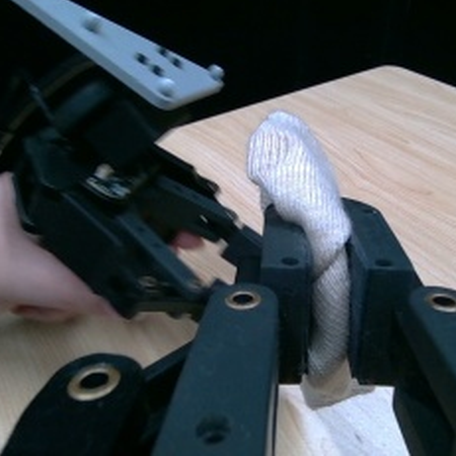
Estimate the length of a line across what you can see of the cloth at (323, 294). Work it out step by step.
Physical span ≈ 7.1 cm
Edges: (277, 111), (348, 394)
Span in pixels = √((348 - 277)² + (394 - 111)²) = 292 px
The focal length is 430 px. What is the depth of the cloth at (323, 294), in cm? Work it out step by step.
Depth = focal length × physical span / span in pixels = 430 × 7.1 / 292 = 10.5 cm
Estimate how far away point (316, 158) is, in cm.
10.6
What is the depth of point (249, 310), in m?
0.069
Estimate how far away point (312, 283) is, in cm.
9.2
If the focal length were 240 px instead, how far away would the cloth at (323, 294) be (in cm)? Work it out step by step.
Depth = focal length × physical span / span in pixels = 240 × 7.1 / 292 = 5.8 cm
